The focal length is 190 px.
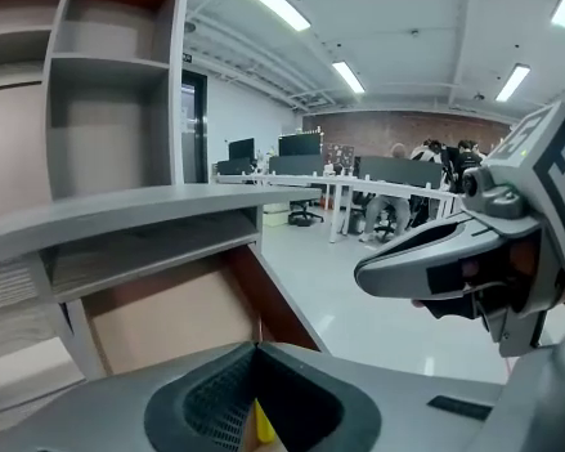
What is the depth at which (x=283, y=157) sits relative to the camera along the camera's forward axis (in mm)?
2659

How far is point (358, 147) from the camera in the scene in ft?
16.146

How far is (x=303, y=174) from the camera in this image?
2559 millimetres

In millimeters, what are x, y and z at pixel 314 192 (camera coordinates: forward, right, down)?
(269, 44, -46)

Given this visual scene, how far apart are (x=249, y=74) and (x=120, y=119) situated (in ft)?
13.672

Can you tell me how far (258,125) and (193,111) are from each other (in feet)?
5.299

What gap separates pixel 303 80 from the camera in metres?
3.700

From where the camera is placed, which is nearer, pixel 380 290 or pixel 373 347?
pixel 380 290

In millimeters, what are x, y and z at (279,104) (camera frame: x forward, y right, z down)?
(4791, 11, -3180)

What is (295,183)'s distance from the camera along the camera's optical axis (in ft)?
8.686

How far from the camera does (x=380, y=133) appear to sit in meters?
4.563

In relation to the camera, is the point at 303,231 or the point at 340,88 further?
the point at 340,88

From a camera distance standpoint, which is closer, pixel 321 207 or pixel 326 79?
pixel 326 79

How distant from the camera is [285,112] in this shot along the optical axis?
501.9cm

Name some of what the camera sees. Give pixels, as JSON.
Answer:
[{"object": "screwdriver", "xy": [258, 425]}, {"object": "drawer", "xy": [169, 316]}]

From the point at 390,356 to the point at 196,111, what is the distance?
4261 mm

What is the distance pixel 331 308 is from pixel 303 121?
562.8 cm

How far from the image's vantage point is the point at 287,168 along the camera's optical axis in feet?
8.740
